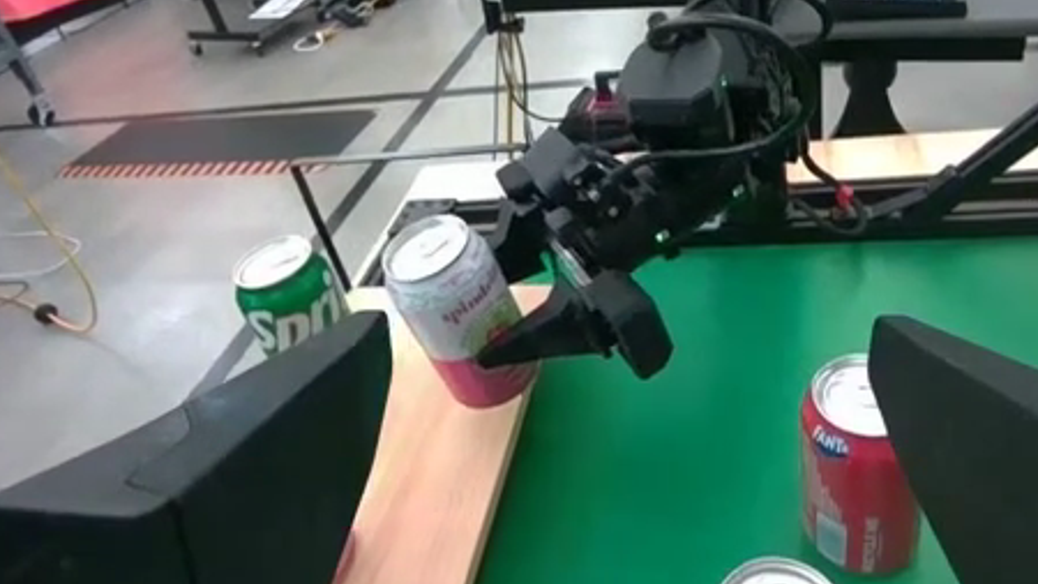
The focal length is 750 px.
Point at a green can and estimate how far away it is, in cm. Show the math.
Position in the image: (289, 292)
Opposite edges: (242, 312), (330, 268)
Size in the image = √((330 - 242)² + (312 - 268)²) = 98 px
True size ≈ 6.4 cm
Depth = focal length × true size / size in the image = 750 × 6.4 / 98 = 49.0 cm
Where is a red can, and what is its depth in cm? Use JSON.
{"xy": [859, 495], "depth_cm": 38.0}
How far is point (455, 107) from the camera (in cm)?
306.4
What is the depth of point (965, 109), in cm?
228.2
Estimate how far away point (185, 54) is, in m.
4.313
